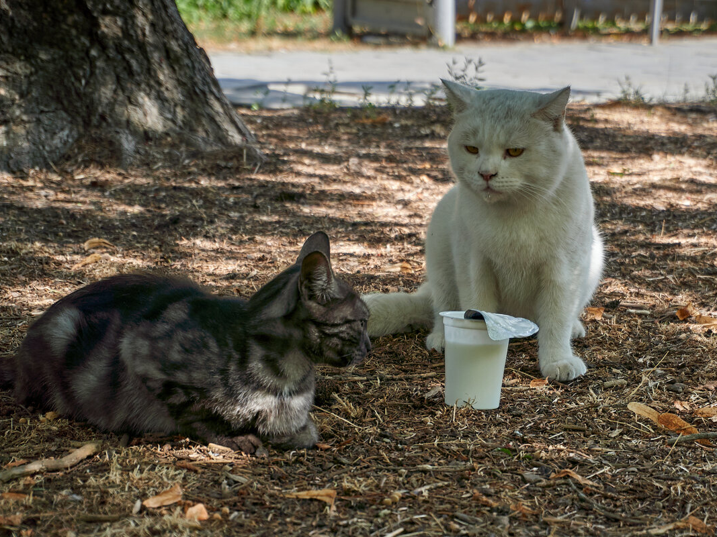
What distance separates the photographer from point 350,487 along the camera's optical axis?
8.46ft

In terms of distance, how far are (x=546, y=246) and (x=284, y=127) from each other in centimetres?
463

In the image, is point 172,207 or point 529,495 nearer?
point 529,495

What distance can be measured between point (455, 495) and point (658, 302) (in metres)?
2.37

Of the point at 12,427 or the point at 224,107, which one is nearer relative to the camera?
the point at 12,427

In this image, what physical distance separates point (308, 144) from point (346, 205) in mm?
1407

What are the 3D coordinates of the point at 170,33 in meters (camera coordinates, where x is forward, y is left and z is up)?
(5.97, 1.46, 1.82)

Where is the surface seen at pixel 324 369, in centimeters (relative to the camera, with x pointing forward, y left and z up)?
(367, 16, -48)

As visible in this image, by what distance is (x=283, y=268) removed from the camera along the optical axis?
4736 millimetres

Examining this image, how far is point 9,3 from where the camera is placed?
5631 mm

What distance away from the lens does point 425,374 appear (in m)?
3.59

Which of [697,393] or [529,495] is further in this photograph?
[697,393]

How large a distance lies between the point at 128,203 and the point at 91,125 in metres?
0.78

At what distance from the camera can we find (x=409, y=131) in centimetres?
767

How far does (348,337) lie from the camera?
2925 mm

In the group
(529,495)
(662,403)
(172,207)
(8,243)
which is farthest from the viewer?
(172,207)

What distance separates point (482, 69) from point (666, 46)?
195 inches

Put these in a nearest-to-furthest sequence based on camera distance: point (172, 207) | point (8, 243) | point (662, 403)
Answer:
1. point (662, 403)
2. point (8, 243)
3. point (172, 207)

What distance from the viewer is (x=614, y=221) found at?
5.74m

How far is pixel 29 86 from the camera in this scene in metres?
5.68

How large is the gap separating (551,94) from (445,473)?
5.85 feet

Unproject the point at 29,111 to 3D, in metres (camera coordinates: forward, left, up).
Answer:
(5.64, 2.40, 1.14)

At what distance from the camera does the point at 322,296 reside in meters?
2.79
